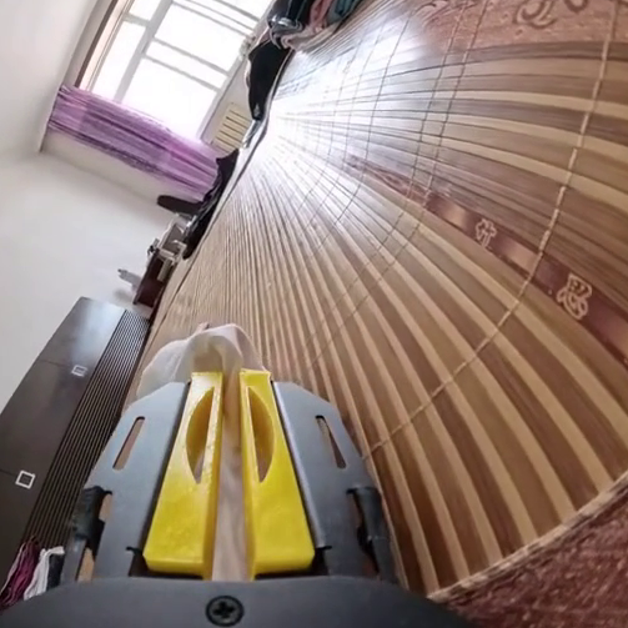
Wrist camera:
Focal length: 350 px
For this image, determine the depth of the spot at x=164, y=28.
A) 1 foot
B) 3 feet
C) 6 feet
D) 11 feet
D
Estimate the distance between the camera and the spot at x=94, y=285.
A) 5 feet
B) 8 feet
B
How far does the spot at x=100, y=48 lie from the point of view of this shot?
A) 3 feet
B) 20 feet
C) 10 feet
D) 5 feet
C
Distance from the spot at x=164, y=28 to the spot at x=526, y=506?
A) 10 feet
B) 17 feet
B
